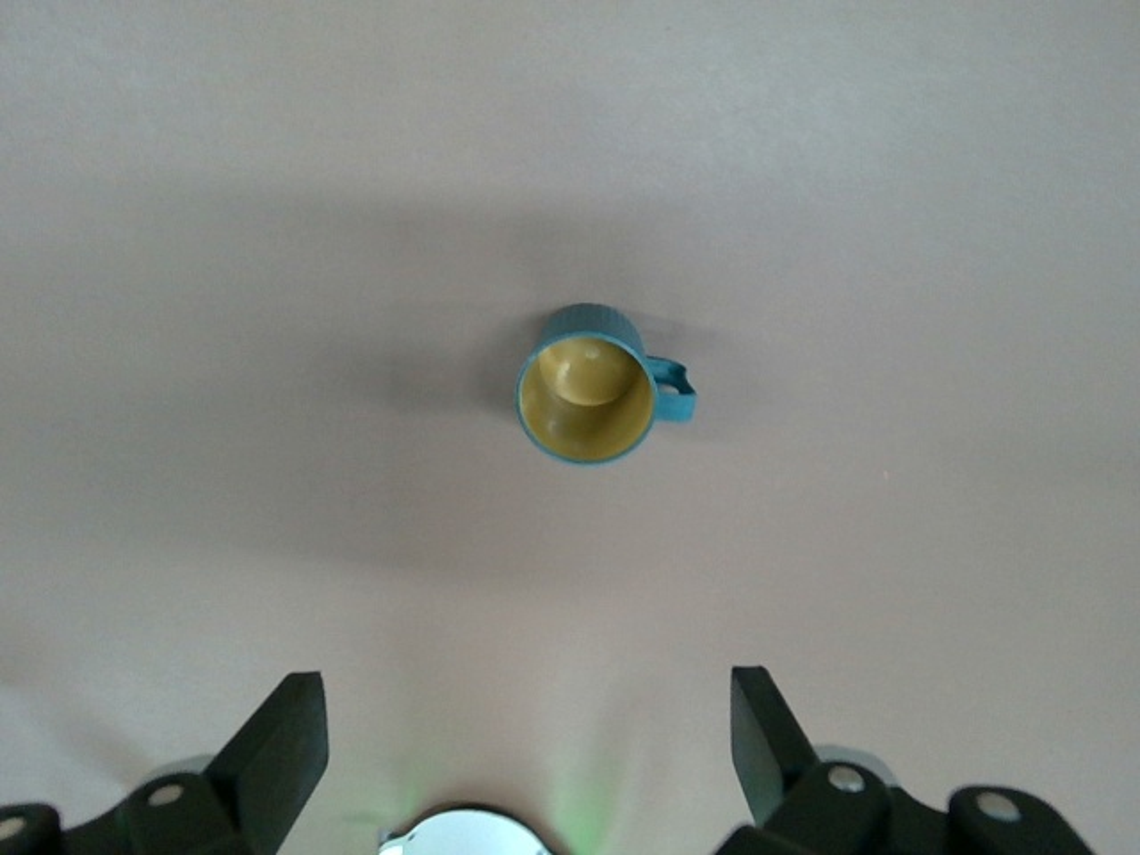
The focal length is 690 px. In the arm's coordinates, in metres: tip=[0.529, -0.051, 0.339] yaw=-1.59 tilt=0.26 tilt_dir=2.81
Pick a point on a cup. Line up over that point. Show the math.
Cup: at (592, 396)
Going straight down, the gripper lands at: (592, 344)
Offset right in the picture ≈ -0.001 m
Offset up in the picture ≈ -0.038 m
Picture right, in the arm's axes = (cos(yaw), sin(yaw)) = (cos(-1.59), sin(-1.59)) = (-0.019, -1.000)
Picture up, in the arm's axes = (-sin(yaw), cos(yaw)) = (1.000, -0.019)
Move = offset right × picture right + offset up × picture up = -0.001 × (-0.019, -1.000) + (-0.038) × (1.000, -0.019) = (-0.038, 0.002) m
Target = tip + move = (0.529, -0.051) + (-0.038, 0.002) = (0.491, -0.049) m
Length of the move = √((-0.038)² + 0.002²) = 0.038 m
Lined up to begin with (within 0.02 m)? 0.038 ≥ 0.02, so no
